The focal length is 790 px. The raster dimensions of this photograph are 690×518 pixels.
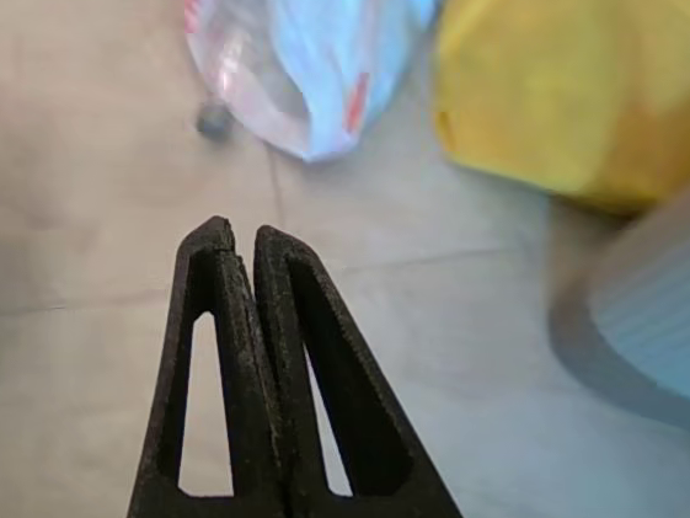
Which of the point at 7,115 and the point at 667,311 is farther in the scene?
the point at 7,115

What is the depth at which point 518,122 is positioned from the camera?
0.672 metres

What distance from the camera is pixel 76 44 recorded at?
757mm

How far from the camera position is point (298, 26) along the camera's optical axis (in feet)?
1.981

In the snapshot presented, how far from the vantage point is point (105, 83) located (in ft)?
2.447

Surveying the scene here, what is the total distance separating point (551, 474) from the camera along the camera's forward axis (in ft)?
2.226

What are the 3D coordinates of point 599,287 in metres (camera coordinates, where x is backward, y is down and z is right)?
(-0.621, 0.021, 0.179)

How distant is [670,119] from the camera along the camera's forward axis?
547 mm

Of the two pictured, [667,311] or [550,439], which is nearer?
[667,311]

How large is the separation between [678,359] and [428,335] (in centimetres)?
19.2

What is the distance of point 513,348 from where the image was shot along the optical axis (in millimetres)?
708

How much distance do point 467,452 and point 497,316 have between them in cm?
11.9

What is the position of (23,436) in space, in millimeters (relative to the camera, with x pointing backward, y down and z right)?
(-637, 152, -273)

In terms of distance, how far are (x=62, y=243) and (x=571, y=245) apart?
0.452 metres

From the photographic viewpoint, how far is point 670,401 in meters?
0.662

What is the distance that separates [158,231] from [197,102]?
133 mm

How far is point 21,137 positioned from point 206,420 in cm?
32.4

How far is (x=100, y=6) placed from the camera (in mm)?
775

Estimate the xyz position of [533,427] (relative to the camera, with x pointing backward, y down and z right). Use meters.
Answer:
(-0.688, 0.139, 0.149)

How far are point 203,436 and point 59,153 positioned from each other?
29.8 cm
